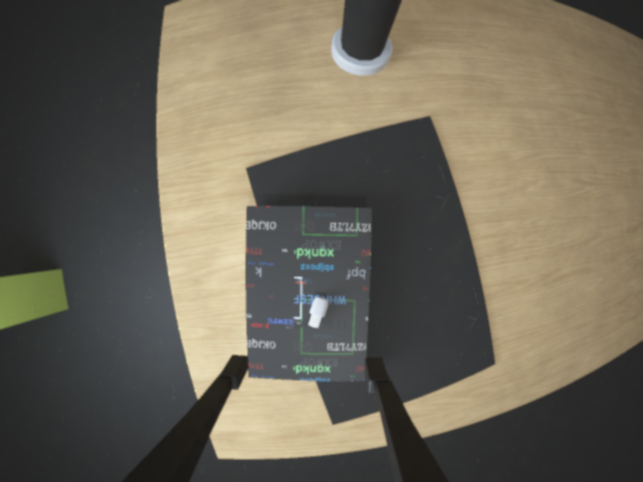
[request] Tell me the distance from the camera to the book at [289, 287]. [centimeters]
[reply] About 37.0 centimetres.
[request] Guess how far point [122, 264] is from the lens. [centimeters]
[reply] About 110.0 centimetres.
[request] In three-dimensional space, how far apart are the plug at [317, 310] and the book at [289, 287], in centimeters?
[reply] About 4.5 centimetres.
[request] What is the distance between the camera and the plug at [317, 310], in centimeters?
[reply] About 35.6 centimetres.
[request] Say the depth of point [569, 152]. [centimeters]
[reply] About 40.8 centimetres.
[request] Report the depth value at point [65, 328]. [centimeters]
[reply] About 110.2 centimetres.
